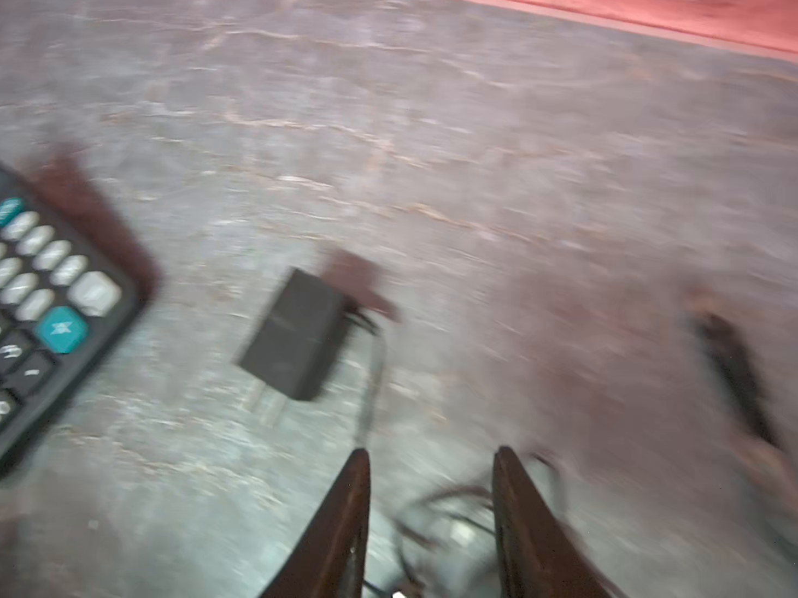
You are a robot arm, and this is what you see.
### If the wrist rolled 180 degrees so the camera is upside down, would the black adapter show up to the left or right of the black calculator?
Left.

### In the camera's view, shifting the gripper which way, right or left, would widen the sideways gap to the black adapter?
Right.

### Does the black calculator come before or after the image centre in a right-to-left scan?
After.

